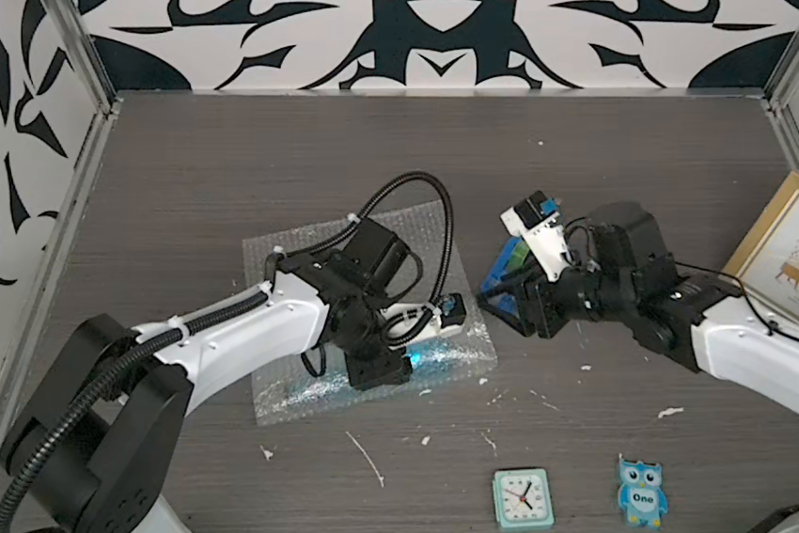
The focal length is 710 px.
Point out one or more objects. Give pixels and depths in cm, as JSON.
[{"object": "blue owl figurine", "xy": [642, 495], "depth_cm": 81.1}, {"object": "small teal alarm clock", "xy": [522, 493], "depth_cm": 80.7}]
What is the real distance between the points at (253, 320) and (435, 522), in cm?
40.4
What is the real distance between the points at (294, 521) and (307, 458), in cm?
6.9
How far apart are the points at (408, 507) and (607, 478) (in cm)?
23.5
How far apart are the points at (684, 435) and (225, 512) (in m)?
0.558
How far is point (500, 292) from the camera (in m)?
0.779
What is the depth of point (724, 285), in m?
0.644
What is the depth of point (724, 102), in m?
1.246
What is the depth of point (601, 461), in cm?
85.6
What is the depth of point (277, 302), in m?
0.592
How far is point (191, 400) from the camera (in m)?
0.458
